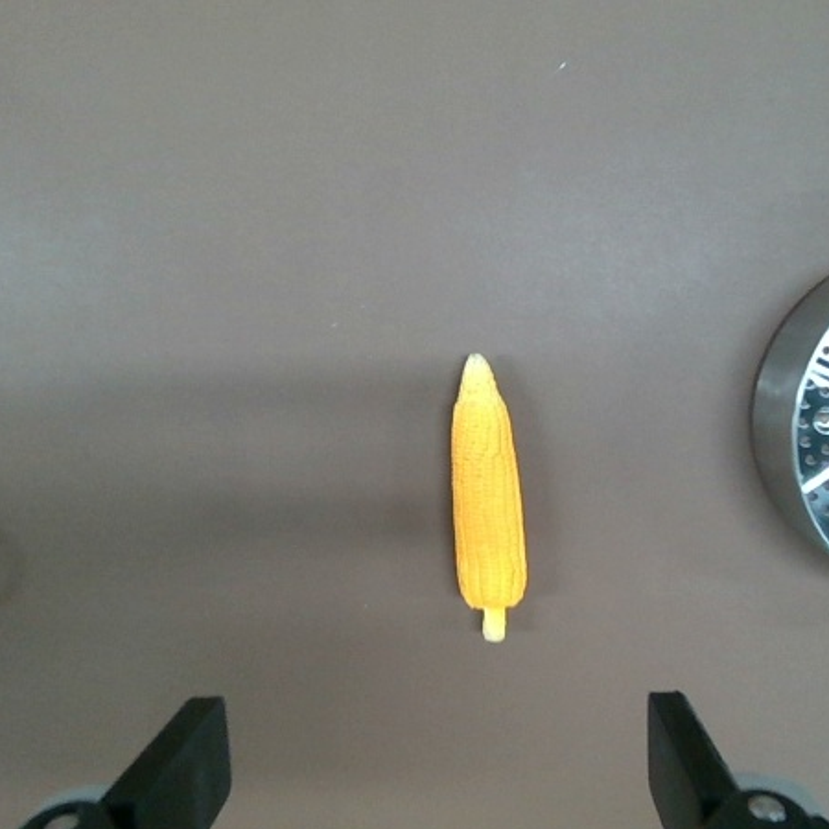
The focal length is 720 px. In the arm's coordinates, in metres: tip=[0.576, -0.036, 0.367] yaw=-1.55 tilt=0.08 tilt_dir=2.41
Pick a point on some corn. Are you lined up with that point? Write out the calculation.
Corn: at (485, 474)
Going straight down, the gripper lands at: (491, 450)
Error right in the image ≈ -0.004 m
Error up in the image ≈ -0.016 m
Image right, in the arm's axes = (cos(yaw), sin(yaw)) = (cos(-1.55), sin(-1.55)) = (0.021, -1.000)
Image up, in the arm's axes = (-sin(yaw), cos(yaw)) = (1.000, 0.021)
Move = error right * image right + error up * image up = -0.004 * (0.021, -1.000) + (-0.016) * (1.000, 0.021) = (-0.016, 0.004) m
Goal = tip + move = (0.576, -0.036) + (-0.016, 0.004) = (0.560, -0.032) m
Distance to move = sqrt((-0.016)^2 + 0.004^2) = 0.016 m
Lined up (within 0.02 m)? 0.016 < 0.02, so yes
